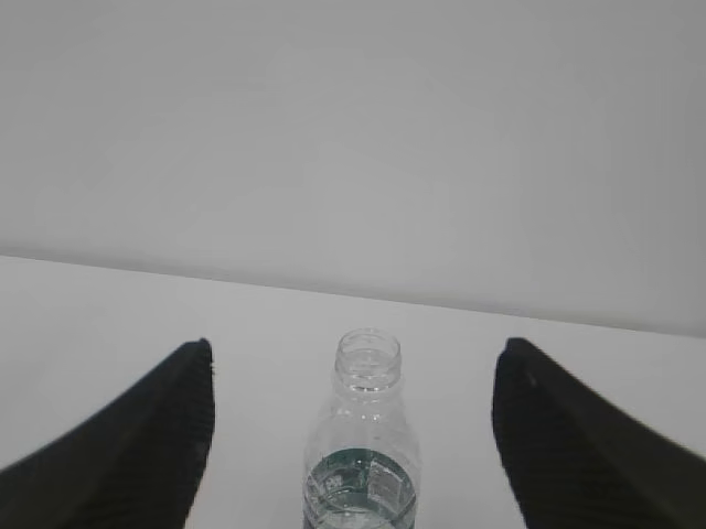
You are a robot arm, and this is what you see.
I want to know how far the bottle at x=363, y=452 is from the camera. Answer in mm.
251 mm
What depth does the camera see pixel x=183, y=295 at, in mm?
568 mm
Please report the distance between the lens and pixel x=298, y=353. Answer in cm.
49.4 cm
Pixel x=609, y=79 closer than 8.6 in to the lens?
no
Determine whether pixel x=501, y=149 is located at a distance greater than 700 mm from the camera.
no
